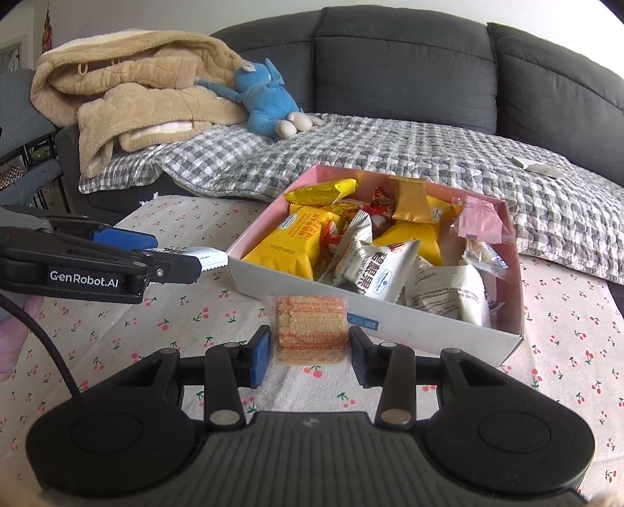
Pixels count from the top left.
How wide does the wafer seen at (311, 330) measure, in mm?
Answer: 36 mm
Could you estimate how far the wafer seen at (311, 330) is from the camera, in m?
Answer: 0.137 m
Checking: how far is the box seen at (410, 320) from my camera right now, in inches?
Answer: 7.8 in
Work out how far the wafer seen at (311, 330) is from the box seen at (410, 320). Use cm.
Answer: 9.5 cm
